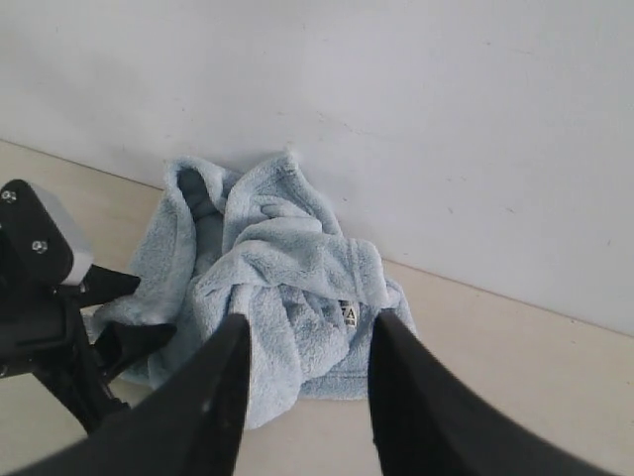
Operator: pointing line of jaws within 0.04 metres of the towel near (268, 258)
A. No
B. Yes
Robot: A.
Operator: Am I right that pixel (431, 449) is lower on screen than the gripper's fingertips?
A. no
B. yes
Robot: B.
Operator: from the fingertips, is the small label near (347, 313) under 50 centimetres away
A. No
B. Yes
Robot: B.
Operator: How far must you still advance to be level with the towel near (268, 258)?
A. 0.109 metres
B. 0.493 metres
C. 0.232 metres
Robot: C.
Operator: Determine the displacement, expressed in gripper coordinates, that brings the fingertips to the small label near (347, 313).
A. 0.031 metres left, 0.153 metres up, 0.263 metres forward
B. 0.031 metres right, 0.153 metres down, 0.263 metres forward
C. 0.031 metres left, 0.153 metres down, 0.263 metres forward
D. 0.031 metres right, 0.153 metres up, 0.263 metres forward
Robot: B.
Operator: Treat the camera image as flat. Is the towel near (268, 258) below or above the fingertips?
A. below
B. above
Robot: B.
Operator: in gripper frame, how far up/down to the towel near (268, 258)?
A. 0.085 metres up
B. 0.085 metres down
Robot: B.
